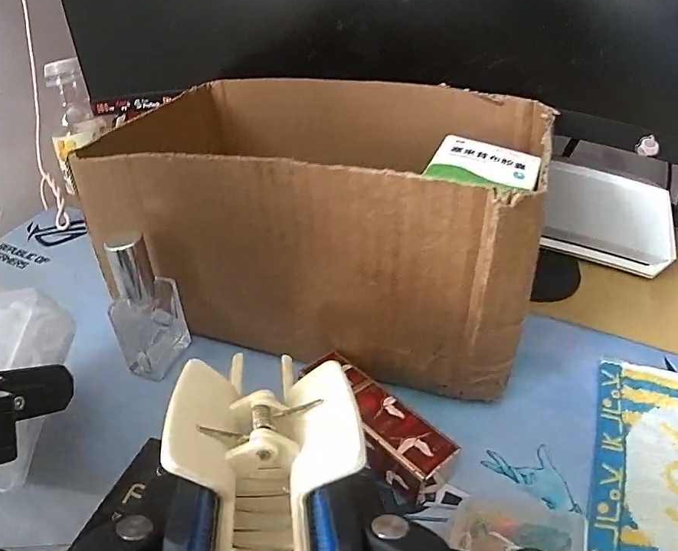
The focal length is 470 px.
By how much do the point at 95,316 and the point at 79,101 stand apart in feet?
0.773

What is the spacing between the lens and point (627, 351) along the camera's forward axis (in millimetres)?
236

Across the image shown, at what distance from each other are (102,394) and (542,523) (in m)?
0.210

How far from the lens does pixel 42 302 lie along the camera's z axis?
0.561 feet

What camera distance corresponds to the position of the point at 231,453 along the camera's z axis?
0.313 ft

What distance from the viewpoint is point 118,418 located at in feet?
0.657

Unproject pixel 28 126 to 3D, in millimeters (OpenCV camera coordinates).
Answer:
(-325, -171, 411)

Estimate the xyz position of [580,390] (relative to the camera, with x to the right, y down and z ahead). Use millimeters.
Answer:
(125, 55, 214)

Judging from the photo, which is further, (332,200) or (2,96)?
(2,96)

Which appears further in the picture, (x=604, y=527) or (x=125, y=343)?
(x=125, y=343)

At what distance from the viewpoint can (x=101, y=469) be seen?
0.175 meters

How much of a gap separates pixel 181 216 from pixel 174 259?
28mm

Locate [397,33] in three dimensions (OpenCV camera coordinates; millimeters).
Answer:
(42, -152, 270)

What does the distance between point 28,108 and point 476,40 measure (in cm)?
43.9

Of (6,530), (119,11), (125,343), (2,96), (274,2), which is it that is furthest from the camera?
(2,96)

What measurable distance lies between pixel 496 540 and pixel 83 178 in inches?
9.39

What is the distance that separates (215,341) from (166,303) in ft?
0.128

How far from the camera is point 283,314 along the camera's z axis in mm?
212

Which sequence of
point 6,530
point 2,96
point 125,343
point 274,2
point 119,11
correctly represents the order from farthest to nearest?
point 2,96 > point 119,11 > point 274,2 > point 125,343 > point 6,530

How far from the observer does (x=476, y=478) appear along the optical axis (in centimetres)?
17.6

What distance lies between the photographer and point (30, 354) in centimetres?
16.0

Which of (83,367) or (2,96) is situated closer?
(83,367)

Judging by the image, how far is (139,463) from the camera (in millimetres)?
157
